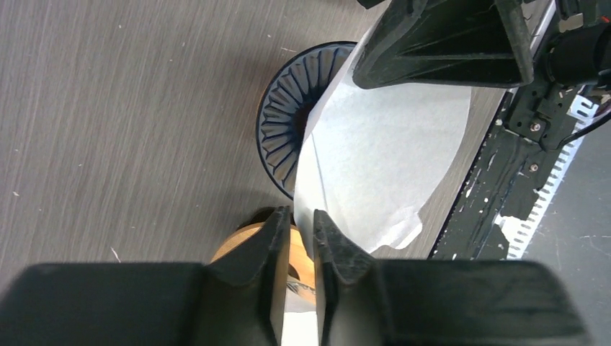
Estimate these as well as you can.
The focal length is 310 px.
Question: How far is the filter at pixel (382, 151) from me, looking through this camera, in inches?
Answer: approx. 6.1 inches

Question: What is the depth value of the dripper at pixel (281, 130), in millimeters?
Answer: approx. 173 millimeters

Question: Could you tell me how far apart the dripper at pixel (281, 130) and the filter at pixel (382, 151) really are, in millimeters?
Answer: approx. 56 millimeters

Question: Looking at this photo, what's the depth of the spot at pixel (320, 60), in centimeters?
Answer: approx. 16.4 centimeters

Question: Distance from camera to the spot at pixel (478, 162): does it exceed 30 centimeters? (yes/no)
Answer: yes

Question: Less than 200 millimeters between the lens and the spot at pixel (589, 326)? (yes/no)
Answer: no

